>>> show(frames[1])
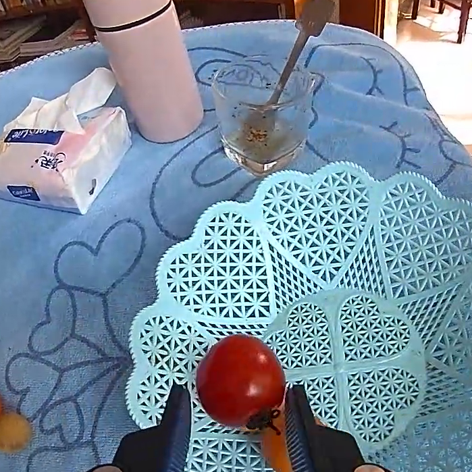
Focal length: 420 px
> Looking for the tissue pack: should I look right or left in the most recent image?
left
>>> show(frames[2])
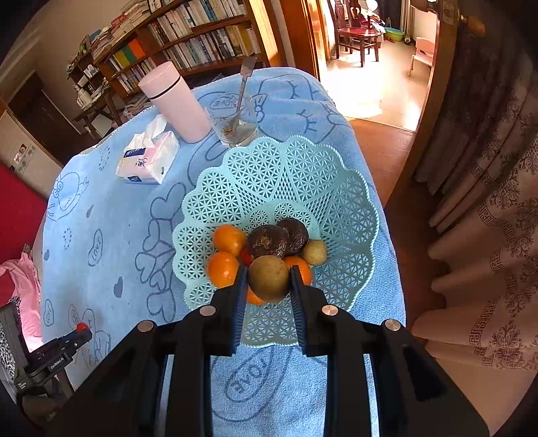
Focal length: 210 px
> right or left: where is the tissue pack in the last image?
left
